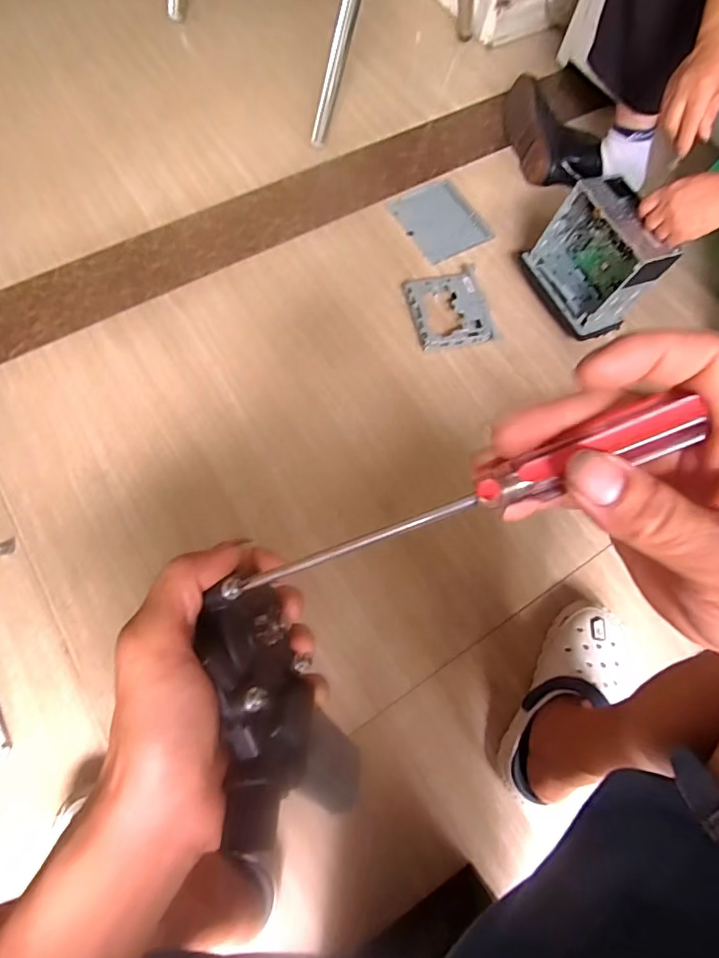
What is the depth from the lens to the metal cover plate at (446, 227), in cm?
97.0
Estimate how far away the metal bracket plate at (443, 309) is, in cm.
87.7
